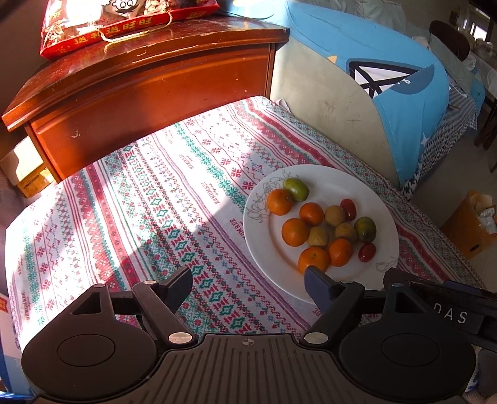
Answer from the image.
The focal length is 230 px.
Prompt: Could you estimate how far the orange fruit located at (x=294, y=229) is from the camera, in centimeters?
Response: 24.1 centimeters

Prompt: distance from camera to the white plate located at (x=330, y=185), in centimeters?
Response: 31.2 centimeters

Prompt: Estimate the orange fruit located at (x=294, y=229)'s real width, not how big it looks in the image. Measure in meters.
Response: 0.029 meters

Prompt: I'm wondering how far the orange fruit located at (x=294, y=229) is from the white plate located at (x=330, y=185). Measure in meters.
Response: 0.112 meters

